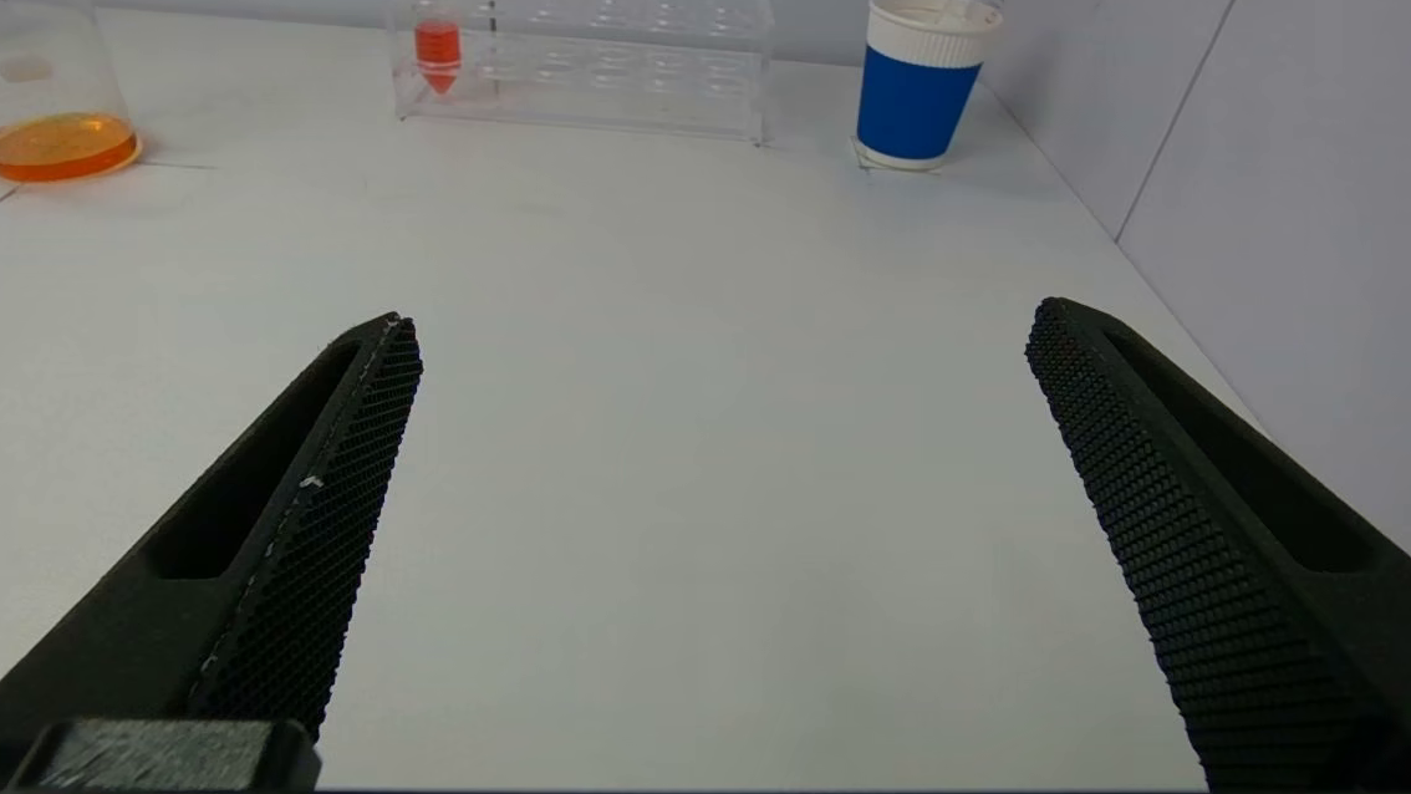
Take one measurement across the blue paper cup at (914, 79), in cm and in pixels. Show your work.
Physical size ≈ 6.3 cm
Edges: (863, 74), (972, 86)
Size in pixels = √((972 - 863)² + (86 - 74)²) = 110 px
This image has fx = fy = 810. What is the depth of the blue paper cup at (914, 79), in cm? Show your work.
Depth = focal length · physical size / size in pixels = 810 · 6.3 / 110 = 46.4 cm
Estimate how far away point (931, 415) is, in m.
0.329
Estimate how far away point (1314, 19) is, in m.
0.327
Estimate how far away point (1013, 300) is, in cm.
40.1
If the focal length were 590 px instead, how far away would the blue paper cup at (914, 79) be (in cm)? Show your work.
Depth = focal length · physical size / size in pixels = 590 · 6.3 / 110 = 33.8 cm
